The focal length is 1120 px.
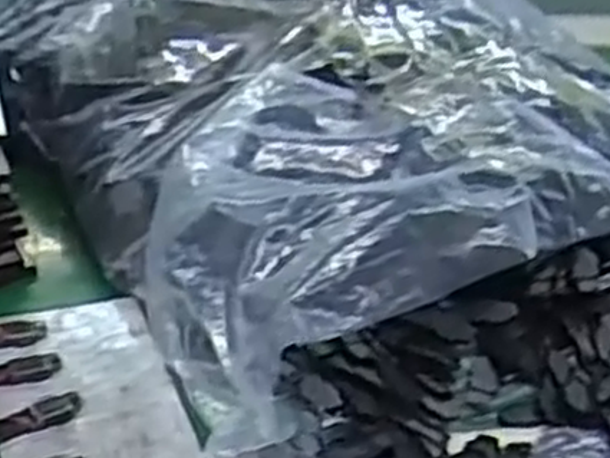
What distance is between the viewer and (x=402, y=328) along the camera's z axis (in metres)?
0.546

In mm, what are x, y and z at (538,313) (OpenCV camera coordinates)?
(116, 42, 558)

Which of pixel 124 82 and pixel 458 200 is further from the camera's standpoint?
pixel 124 82

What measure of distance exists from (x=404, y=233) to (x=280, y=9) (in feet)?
0.687

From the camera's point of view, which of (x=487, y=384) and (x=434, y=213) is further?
(x=487, y=384)

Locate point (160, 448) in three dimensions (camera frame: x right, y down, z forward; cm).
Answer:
(-6.0, 9.1, 46.2)

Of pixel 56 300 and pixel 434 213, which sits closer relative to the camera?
pixel 434 213

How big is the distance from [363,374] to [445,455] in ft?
0.181

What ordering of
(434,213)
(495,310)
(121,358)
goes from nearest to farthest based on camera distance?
1. (434,213)
2. (121,358)
3. (495,310)

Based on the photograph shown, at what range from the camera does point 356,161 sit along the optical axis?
19.86 inches

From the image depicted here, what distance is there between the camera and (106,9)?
1.995 feet

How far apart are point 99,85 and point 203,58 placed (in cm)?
6.0

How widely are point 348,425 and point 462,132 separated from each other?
0.478 ft

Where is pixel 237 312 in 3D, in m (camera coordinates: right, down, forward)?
(-0.027, 0.034, 0.451)

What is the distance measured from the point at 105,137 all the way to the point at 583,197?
0.786 feet

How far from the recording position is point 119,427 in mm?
466

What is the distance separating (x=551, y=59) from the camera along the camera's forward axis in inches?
25.85

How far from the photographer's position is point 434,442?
0.484m

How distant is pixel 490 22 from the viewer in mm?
659

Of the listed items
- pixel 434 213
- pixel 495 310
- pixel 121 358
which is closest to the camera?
pixel 434 213

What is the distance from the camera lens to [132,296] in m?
0.546

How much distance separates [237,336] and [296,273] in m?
0.037

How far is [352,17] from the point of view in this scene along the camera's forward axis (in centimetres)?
61.3
